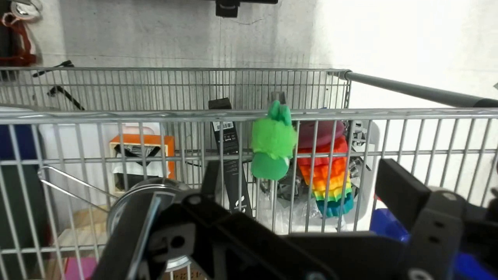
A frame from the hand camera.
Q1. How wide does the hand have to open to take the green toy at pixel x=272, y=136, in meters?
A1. approximately 0.048 m

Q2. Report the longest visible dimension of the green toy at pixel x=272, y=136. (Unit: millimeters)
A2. approximately 92 mm

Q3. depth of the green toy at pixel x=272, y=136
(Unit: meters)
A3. approximately 0.297 m

